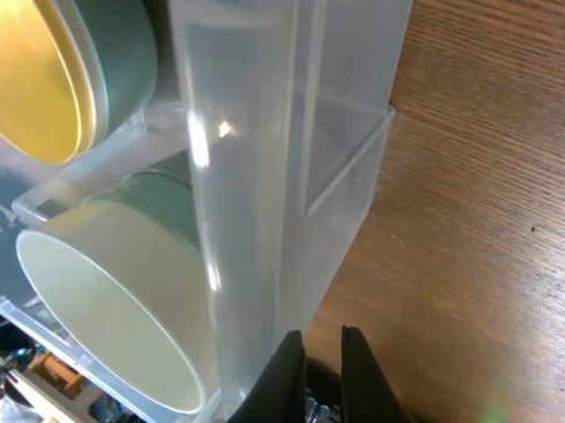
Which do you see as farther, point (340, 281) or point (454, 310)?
point (340, 281)

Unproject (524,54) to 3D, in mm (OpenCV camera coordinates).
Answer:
(90, -58, 134)

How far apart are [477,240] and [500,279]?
0.026 m

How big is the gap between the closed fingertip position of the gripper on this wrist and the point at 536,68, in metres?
0.129

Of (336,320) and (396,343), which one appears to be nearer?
(396,343)

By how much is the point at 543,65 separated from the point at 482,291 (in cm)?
12.0

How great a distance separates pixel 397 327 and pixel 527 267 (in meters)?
0.100

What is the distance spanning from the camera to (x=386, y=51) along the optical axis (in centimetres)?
15.1

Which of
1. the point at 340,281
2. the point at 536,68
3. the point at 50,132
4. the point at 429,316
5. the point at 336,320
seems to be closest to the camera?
the point at 536,68

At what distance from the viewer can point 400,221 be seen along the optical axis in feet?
0.667

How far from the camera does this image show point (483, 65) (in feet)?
0.468

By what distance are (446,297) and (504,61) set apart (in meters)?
0.133

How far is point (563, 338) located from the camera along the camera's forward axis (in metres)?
0.188

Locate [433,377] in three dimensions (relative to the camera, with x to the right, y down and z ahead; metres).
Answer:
(0.106, 0.117, 0.260)

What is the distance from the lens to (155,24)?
197mm

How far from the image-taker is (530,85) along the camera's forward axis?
137mm

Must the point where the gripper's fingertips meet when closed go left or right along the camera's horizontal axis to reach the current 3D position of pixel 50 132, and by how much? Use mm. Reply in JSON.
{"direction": "left", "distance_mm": 126}

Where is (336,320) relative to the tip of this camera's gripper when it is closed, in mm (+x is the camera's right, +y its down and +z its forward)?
(32, 46, 188)

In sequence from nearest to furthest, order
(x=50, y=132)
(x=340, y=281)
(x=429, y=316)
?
(x=50, y=132) → (x=429, y=316) → (x=340, y=281)

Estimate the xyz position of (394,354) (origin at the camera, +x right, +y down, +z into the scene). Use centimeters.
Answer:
(8.1, 10.2, 26.7)

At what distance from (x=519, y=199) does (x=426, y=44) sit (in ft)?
0.261

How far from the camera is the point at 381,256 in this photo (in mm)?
225

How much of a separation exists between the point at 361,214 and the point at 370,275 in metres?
0.059

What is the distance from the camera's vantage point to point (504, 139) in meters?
0.153

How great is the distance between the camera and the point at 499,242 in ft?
0.585

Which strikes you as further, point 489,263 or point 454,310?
point 454,310

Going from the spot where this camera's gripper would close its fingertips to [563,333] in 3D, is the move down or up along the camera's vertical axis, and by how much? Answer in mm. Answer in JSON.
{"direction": "down", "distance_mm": 29}
